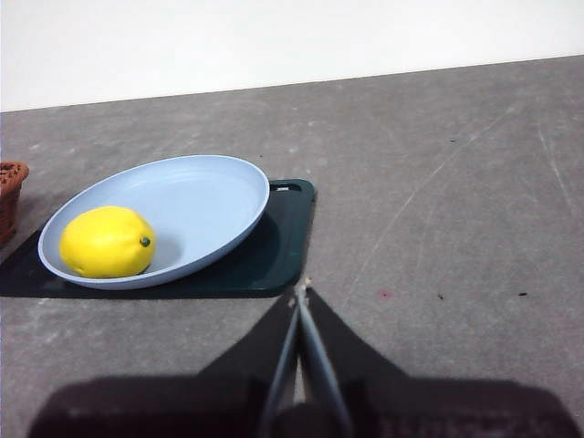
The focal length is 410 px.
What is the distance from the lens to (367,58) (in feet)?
2.292

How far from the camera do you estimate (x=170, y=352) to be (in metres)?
0.273

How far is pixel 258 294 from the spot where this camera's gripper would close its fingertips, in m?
0.186

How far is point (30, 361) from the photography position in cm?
27.8

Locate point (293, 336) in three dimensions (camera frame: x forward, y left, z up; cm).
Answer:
(10.5, 0.2, -3.0)

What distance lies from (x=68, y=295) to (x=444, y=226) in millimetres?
309

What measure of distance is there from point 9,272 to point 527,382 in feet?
1.313

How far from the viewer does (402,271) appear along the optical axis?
308mm

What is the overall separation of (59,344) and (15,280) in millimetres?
98

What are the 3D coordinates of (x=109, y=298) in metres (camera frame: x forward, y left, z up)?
(0.322, 0.148, -0.063)

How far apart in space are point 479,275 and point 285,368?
24.1 centimetres

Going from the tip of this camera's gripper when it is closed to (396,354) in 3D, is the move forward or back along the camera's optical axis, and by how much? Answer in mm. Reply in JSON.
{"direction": "forward", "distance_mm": 128}

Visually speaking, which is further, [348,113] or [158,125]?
[158,125]

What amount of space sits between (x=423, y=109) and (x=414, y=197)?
224 mm

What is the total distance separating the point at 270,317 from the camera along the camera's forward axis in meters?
0.106

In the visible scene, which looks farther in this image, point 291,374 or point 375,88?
point 375,88

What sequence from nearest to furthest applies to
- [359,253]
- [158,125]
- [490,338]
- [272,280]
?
[490,338] < [272,280] < [359,253] < [158,125]

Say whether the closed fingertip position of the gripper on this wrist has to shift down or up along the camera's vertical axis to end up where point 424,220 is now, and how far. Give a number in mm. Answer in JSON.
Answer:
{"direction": "up", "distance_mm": 27}

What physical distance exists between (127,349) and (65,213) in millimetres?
168

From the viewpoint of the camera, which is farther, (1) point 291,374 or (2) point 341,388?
(1) point 291,374

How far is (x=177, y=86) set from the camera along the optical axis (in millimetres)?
748

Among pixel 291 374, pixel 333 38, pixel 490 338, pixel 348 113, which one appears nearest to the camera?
pixel 291 374

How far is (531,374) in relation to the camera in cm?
22.9

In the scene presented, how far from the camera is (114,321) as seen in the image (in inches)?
11.88

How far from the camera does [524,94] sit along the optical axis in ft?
1.833

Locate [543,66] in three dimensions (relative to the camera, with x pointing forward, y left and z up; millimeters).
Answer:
(647, -382, 238)

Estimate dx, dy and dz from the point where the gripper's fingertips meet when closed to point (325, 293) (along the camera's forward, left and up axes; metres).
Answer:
(0.176, -0.018, -0.026)
